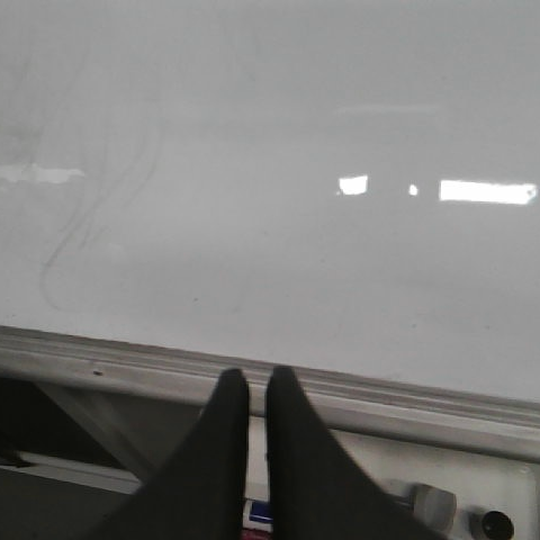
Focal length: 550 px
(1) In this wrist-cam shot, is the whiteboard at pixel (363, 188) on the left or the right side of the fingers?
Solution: right
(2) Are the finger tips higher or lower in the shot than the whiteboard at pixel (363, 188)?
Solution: lower
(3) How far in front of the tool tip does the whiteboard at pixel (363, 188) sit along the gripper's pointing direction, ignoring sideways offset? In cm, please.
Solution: 7.6
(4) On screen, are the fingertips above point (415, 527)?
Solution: yes
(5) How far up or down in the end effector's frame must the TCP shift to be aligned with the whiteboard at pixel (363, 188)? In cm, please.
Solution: up 2.9
